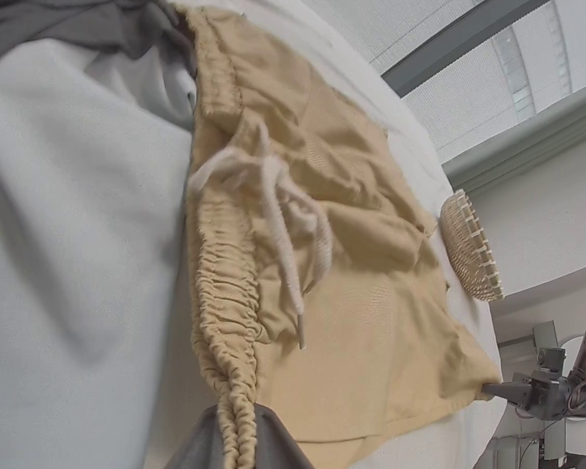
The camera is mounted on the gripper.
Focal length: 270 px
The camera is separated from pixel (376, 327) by 223 mm.
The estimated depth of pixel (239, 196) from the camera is 133 mm.
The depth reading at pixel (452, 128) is 1558 mm.
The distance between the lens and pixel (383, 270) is 264 mm.
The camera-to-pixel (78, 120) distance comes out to 86 mm.
